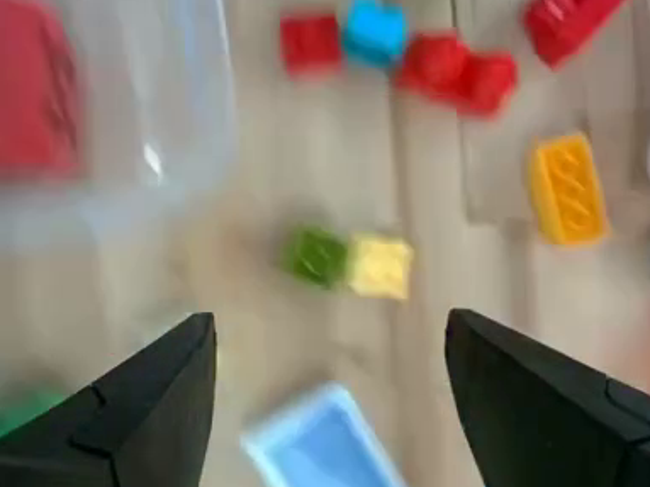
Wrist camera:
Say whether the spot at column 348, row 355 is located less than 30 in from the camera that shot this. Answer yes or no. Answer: Yes
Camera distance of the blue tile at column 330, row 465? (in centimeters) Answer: It's roughly 32.3 cm from the lens.
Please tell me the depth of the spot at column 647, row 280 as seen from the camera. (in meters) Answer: 0.373 m.
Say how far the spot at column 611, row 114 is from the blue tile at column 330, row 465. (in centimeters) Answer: approx 28.2 cm
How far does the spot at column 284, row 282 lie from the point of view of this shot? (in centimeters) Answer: About 33.3 cm from the camera.
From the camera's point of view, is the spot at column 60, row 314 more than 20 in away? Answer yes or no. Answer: No
